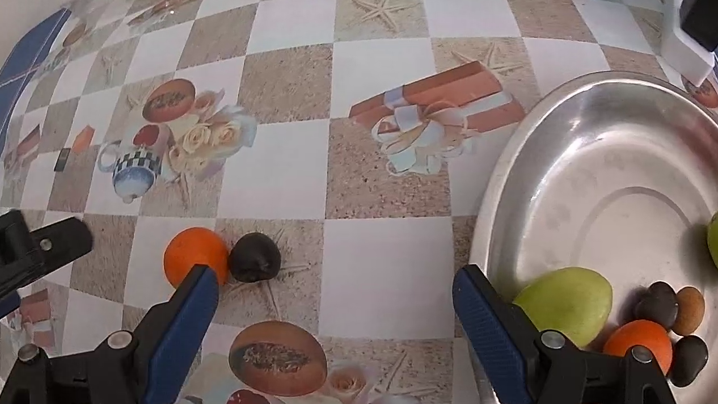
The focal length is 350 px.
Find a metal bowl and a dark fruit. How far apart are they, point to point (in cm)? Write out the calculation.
Metal bowl: pixel (613, 179), depth ~ 15.1 cm
Dark fruit: pixel (254, 261), depth ~ 15.9 cm
Difference in the image plane ~ 20.1 cm
Depth difference = 15.9 - 15.1 = 0.8 cm
Distance = sqrt(difference in the image plane**2 + depth difference**2) = sqrt(20.1**2 + 0.8**2) = 20.1 cm
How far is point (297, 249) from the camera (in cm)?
17.8
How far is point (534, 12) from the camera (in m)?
0.206
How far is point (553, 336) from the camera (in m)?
0.068
